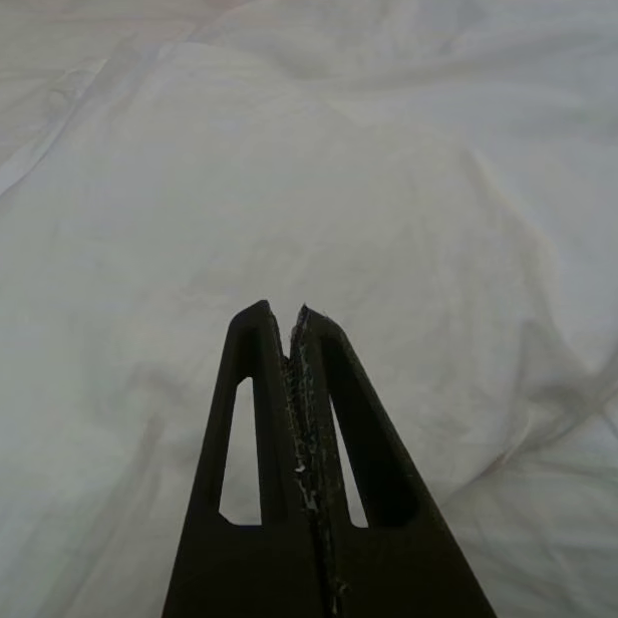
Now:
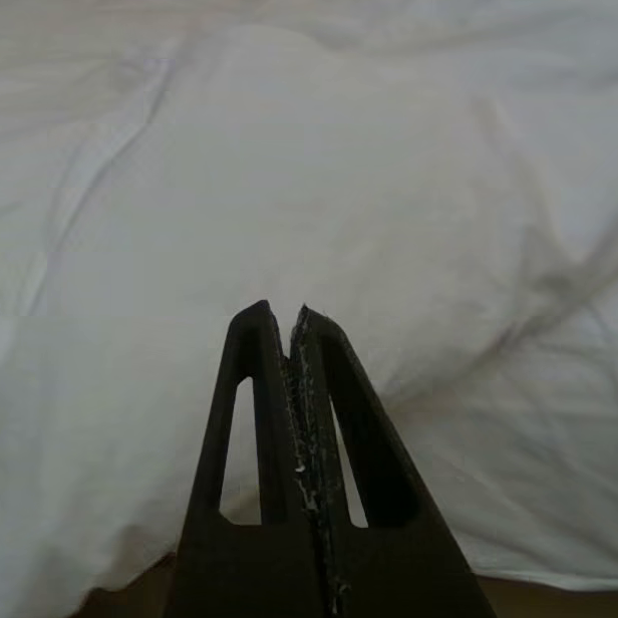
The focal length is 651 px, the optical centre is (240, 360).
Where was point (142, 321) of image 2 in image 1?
[6, 467]
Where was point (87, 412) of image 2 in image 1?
out of view
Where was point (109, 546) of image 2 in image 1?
out of view
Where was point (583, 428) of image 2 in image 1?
[595, 563]
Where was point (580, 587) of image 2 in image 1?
out of view
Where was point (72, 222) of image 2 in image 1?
out of view
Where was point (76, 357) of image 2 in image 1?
out of view
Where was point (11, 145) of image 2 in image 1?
out of view
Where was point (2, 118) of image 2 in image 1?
out of view
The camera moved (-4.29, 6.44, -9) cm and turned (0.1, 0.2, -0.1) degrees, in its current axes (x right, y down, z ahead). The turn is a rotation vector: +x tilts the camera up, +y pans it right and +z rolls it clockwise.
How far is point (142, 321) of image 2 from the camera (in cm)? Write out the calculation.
Same point in image 1: (6, 467)
Lens distortion: small
Without the rotation = (6, 467) rotated by (-0.1, -0.2, 0.1) degrees = (3, 468)
Parallax in y = 468 − 321 = 147 px
Pixels from centre = 468 − 360 = 108 px
Depth = (focal length × move down − pixels from centre × move ahead) / parallax = (651 × 6.44 − 108 × (-9)) / 147 = (4192.44 − (-972)) / 147 = 5164.44 / 147 = 35.1 cm
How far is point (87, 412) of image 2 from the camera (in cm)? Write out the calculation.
Same point in image 1: out of view, so can't triangulate
Depth ≈ 34.7 cm
